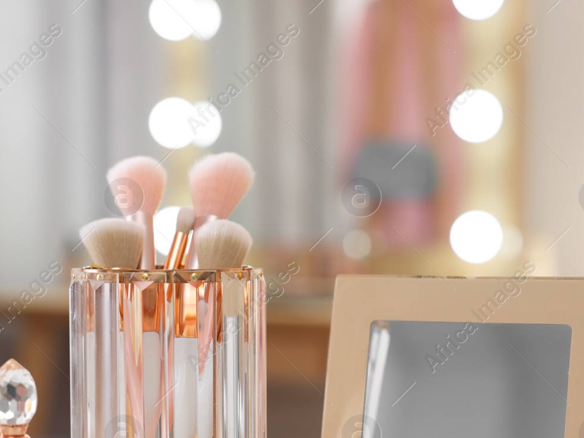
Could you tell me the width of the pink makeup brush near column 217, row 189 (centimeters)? 2.8 cm
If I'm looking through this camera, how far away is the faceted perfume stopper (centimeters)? 64.4 cm
